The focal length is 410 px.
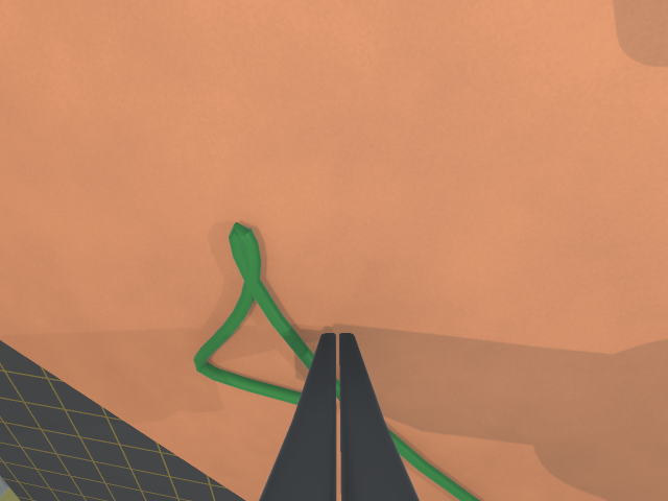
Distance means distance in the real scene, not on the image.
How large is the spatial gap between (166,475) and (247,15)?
22.1 centimetres

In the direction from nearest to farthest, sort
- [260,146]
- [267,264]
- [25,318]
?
1. [260,146]
2. [267,264]
3. [25,318]

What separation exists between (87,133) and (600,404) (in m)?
0.174

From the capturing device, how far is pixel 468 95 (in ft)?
0.294

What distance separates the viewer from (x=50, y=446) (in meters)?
0.221

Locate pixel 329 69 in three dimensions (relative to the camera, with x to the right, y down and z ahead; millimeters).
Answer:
(-1, -41, 92)

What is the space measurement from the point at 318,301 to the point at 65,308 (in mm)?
99

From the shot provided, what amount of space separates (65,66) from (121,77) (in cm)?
1.5

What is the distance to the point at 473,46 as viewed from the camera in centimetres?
8.5

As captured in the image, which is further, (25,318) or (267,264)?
(25,318)

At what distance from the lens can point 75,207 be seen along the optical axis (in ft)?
0.415

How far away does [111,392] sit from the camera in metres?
0.179

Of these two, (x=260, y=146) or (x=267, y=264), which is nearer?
(x=260, y=146)

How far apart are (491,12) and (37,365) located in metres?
0.214

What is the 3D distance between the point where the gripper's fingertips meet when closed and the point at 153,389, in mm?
92

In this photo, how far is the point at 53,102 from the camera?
4.28 inches

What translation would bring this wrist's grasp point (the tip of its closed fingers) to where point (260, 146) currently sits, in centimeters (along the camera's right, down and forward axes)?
(-2.0, -5.4, -2.6)

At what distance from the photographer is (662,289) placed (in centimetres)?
10.6

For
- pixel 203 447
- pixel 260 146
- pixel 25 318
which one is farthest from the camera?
pixel 203 447

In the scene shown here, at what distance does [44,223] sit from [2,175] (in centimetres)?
1.8

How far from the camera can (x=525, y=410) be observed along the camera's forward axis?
139 millimetres

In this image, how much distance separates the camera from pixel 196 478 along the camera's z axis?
211 millimetres

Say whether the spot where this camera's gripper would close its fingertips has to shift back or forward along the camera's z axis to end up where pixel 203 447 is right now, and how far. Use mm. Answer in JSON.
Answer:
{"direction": "forward", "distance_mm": 59}

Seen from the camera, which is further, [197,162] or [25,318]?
[25,318]

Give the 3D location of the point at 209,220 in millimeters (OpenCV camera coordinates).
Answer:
(-36, -9, 120)

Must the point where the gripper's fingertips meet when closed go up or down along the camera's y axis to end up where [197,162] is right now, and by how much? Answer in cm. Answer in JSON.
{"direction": "up", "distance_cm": 5.1}

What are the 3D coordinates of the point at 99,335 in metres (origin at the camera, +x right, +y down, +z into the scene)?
(-0.091, 0.033, 0.159)
